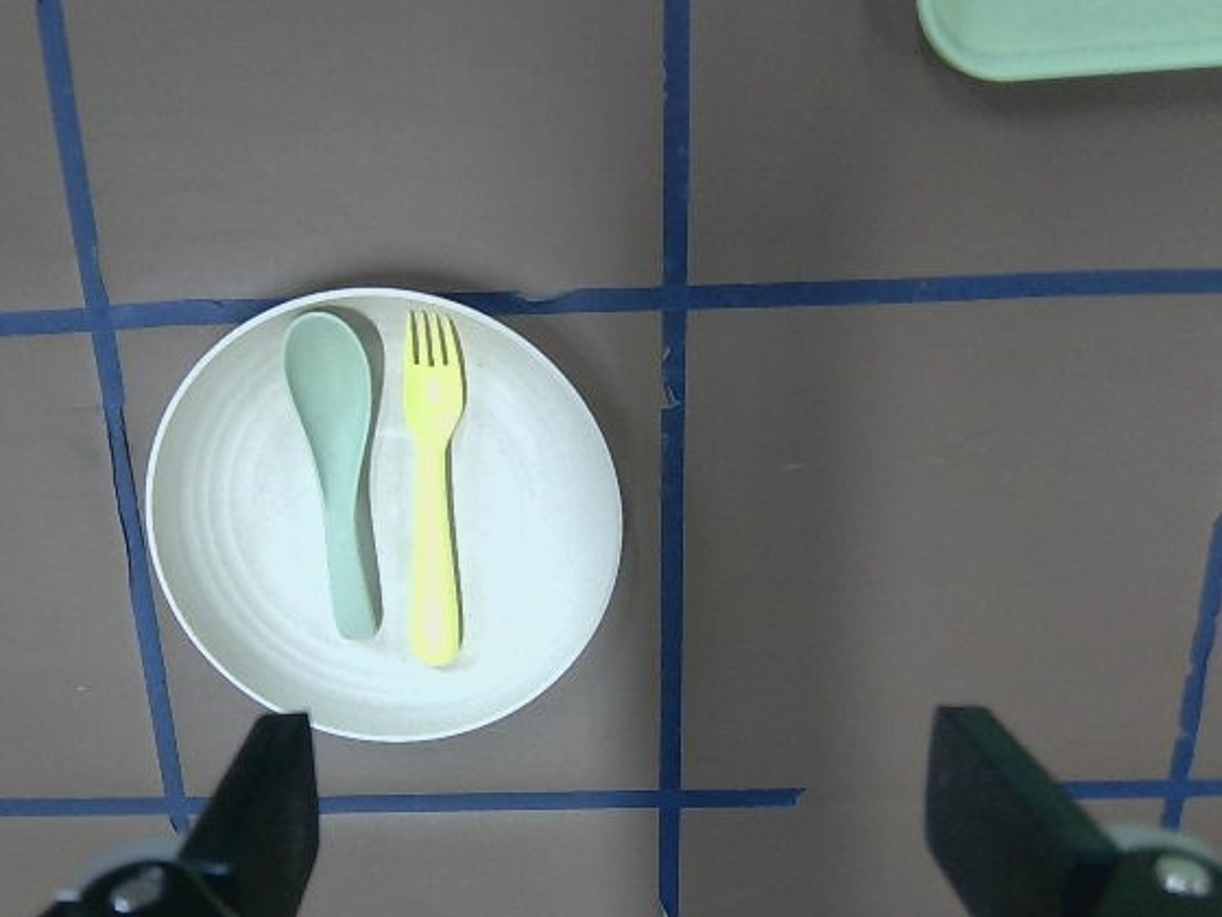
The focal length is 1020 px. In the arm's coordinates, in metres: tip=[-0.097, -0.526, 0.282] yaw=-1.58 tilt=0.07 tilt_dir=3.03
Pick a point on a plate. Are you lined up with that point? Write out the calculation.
Plate: pixel (234, 525)
Spot straight below the gripper: (592, 397)
Error right in the image ≈ -0.158 m
Error up in the image ≈ -0.054 m
Image right, in the arm's axes = (cos(yaw), sin(yaw)) = (cos(-1.58), sin(-1.58)) = (-0.009, -1.000)
Image up, in the arm's axes = (-sin(yaw), cos(yaw)) = (1.000, -0.009)
Move = error right × image right + error up × image up = -0.158 × (-0.009, -1.000) + (-0.054) × (1.000, -0.009) = (-0.053, 0.158) m
Target = tip + move = (-0.097, -0.526) + (-0.053, 0.158) = (-0.150, -0.368) m
Length of the move = √((-0.053)² + 0.158²) = 0.167 m
Lined up (within 0.02 m)? 0.167 ≥ 0.02, so no
